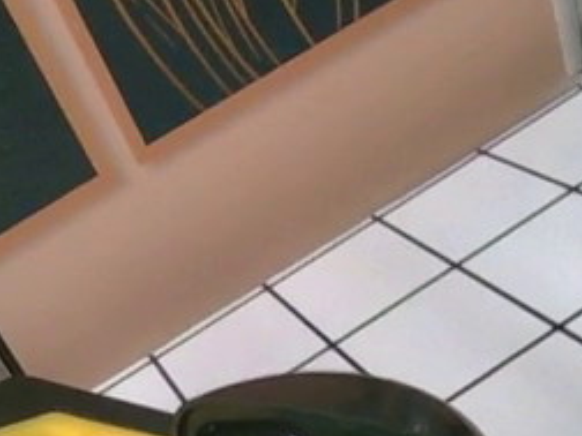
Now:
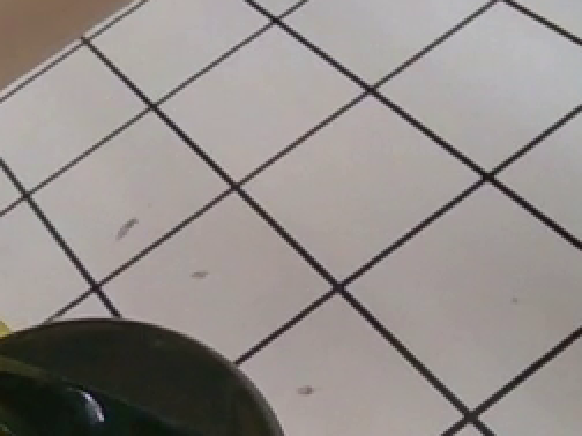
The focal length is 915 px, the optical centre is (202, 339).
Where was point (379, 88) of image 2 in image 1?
[568, 325]
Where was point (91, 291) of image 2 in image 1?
out of view
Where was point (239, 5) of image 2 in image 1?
[418, 254]
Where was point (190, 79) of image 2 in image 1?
[370, 320]
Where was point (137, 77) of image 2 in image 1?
[317, 319]
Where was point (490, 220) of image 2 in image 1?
out of view
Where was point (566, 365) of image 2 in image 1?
out of view
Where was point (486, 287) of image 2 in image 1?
out of view
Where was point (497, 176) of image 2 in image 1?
out of view
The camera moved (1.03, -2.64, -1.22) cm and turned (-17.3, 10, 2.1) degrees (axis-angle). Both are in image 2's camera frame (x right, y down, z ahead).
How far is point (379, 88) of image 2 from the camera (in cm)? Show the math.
In image 1: (568, 325)
Lens distortion: small
Without the rotation = (568, 325) rotated by (17.3, -10, -2.1) degrees = (400, 36)
Parallax in y = 36 - 88 = -52 px
Pixels from centre = 36 - 339 = -303 px
Depth = (focal length * move down - pixels from centre * move ahead) / parallax = (915 * (-2.64) - (-303) * (-1.22)) / (-52) = (-2415.6 - 369.66) / (-52) = -2785.26 / (-52) = 53.6 cm
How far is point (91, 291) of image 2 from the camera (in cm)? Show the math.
In image 1: out of view, so can't triangulate
Depth by eye ≈ 52.3 cm
